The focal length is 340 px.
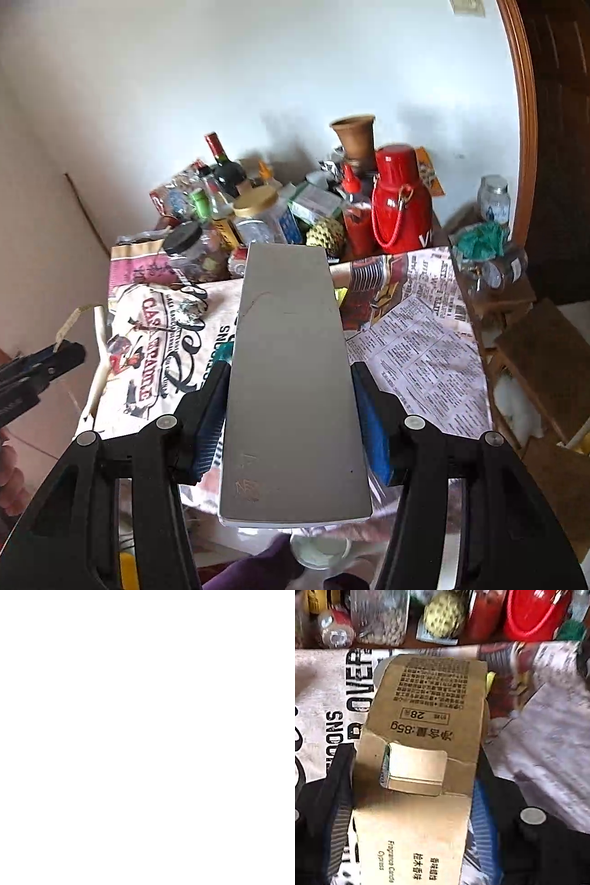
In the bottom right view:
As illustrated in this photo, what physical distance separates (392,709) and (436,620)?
44.2 centimetres

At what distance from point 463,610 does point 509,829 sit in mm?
517

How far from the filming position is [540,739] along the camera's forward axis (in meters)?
0.464

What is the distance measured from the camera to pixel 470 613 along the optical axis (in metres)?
0.548

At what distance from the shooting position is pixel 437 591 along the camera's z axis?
22.22 inches

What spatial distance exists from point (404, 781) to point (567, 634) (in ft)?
2.725

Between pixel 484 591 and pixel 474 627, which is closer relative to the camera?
pixel 484 591

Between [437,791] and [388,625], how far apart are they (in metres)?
0.448

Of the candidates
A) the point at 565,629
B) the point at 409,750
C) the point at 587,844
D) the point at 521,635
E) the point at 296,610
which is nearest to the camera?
the point at 587,844

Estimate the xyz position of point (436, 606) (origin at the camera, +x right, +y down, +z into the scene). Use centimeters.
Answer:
(-0.7, -21.1, 51.7)

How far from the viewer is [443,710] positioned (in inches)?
4.46

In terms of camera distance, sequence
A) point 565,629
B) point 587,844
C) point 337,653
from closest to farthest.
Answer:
point 587,844, point 337,653, point 565,629

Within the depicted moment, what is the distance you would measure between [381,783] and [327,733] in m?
0.334

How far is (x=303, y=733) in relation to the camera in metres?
0.408

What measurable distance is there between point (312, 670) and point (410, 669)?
1.277ft

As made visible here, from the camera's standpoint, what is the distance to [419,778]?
0.106 m

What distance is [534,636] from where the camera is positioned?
51.9 cm

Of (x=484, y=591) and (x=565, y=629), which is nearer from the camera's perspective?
(x=484, y=591)

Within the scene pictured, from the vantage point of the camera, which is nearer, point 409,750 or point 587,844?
point 587,844

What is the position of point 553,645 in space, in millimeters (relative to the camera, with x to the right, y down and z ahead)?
(190, -147, 535)

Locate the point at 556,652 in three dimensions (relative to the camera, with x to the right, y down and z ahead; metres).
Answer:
(0.199, -0.139, 0.544)

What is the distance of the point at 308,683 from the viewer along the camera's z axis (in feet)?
1.491

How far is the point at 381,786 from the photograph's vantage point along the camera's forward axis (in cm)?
10.7
